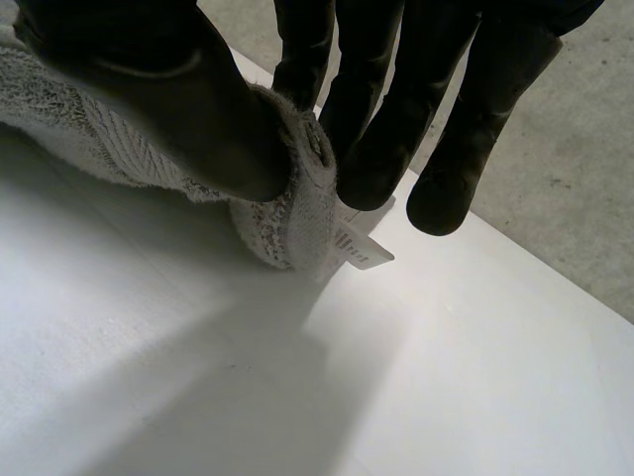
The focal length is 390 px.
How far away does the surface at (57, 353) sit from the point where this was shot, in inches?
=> 5.6 in
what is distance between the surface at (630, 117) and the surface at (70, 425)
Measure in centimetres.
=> 67.1 cm
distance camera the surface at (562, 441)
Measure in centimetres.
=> 24.8 cm
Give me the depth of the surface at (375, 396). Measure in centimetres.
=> 20.3 cm
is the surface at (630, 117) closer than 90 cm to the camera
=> yes
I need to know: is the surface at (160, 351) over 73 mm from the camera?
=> yes
